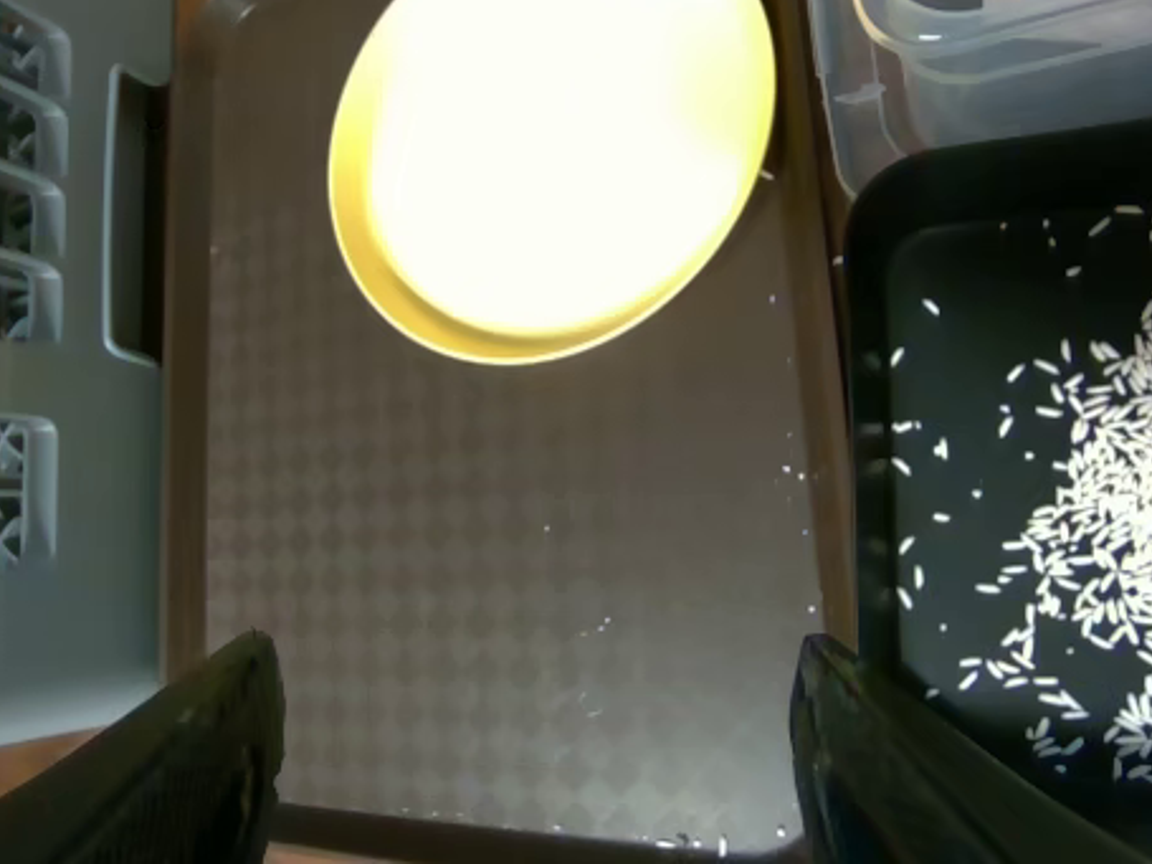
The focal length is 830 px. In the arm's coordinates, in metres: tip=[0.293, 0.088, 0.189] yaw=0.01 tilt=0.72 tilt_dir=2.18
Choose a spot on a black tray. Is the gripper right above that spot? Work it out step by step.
Black tray: at (935, 252)
Going straight down, the gripper lands at: (793, 593)
Gap right in the image ≈ 0.048 m
Gap up in the image ≈ 0.109 m
Image right, in the arm's axes = (cos(yaw), sin(yaw)) = (cos(0.01), sin(0.01)) = (1.000, 0.010)
Image up, in the arm's axes = (-sin(yaw), cos(yaw)) = (-0.010, 1.000)
Move = gap right × image right + gap up × image up = 0.048 × (1.000, 0.010) + 0.109 × (-0.010, 1.000) = (0.047, 0.109) m
Target = tip + move = (0.293, 0.088) + (0.047, 0.109) = (0.340, 0.197) m
Distance to move = √(0.047² + 0.109²) = 0.119 m
Lined up (within 0.02 m)? 0.119 ≥ 0.02, so no
